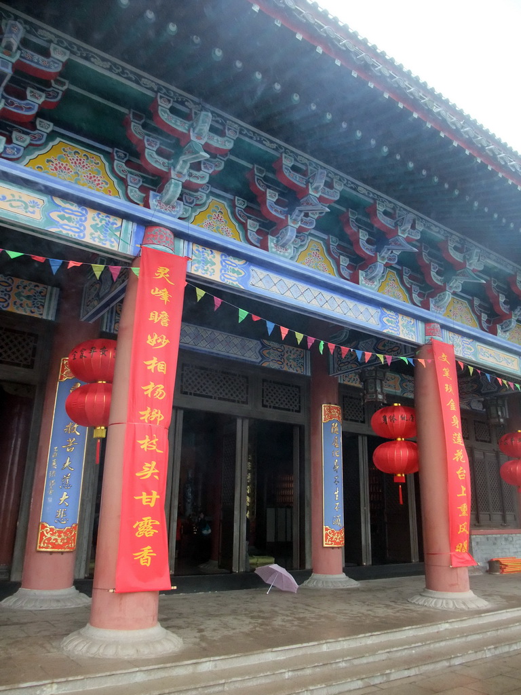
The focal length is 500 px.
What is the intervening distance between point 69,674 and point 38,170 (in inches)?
146

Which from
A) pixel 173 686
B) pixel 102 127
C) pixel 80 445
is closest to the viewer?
pixel 173 686

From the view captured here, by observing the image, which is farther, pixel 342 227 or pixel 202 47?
pixel 342 227

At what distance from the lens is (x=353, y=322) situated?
5.85m

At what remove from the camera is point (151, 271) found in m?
4.35

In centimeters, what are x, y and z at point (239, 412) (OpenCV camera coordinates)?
(-33, 100, 766)

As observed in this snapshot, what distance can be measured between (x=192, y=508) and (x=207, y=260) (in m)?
8.19

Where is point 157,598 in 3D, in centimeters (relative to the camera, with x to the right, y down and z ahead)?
(-79, 191, 383)

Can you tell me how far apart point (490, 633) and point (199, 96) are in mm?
5867

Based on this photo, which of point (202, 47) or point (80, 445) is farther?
point (80, 445)

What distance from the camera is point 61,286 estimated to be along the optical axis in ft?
20.8

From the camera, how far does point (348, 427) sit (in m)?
8.94

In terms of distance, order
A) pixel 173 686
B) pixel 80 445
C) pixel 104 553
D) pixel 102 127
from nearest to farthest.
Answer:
1. pixel 173 686
2. pixel 104 553
3. pixel 102 127
4. pixel 80 445

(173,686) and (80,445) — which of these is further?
(80,445)

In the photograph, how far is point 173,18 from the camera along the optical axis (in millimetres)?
3717

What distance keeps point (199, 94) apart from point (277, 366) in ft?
14.9

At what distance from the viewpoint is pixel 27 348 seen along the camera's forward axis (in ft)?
20.3

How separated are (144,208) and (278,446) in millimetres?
7756

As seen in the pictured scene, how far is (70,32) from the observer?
3.91 metres

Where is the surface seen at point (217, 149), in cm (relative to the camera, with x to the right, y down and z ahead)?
(-40, -182, 461)

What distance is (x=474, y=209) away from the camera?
6125 mm

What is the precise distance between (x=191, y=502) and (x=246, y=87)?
9.41m

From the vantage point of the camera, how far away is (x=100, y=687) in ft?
10.0
